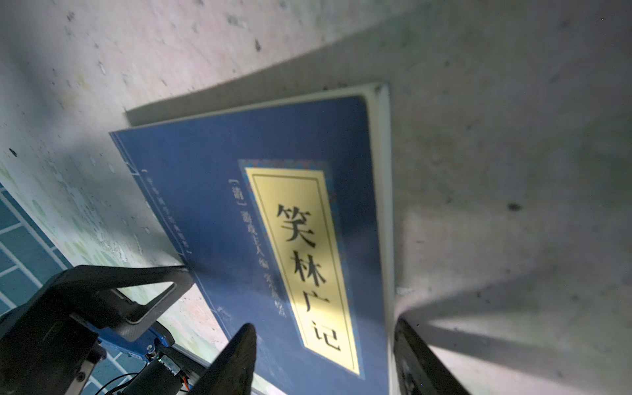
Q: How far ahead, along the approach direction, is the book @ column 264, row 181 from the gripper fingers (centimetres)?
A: 0.7 centimeters
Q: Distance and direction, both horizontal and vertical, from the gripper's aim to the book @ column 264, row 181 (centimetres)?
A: 1.7 centimeters to the left / 6.2 centimeters up
